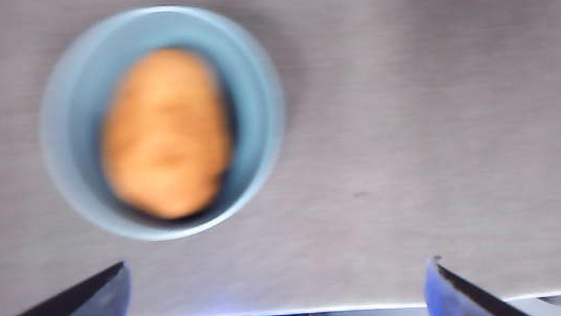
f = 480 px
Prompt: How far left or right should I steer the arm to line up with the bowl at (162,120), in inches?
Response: Maybe 2.4 in left.

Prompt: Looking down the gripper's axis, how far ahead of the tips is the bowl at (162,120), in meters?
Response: 0.124 m more.

